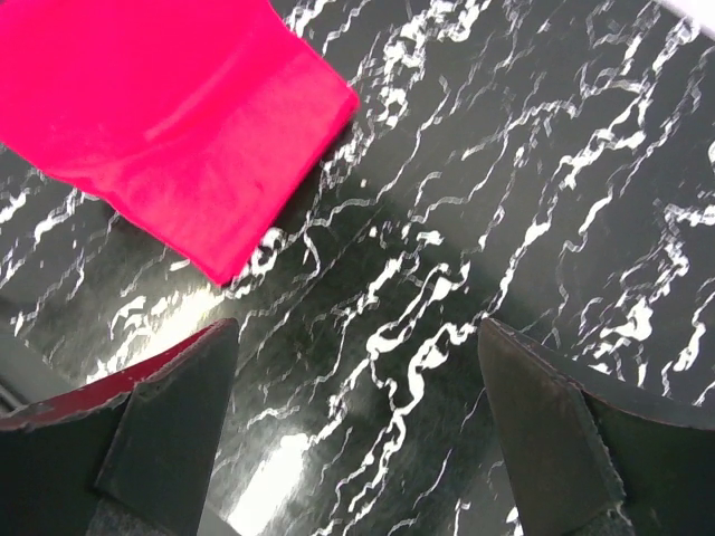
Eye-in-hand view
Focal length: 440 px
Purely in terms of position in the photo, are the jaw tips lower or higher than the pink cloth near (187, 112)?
Lower.
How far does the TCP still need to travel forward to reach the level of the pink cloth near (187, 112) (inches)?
About 9.2 inches.
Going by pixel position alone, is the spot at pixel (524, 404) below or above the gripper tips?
Below.
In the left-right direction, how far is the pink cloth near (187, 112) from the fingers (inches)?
5.3 inches left.
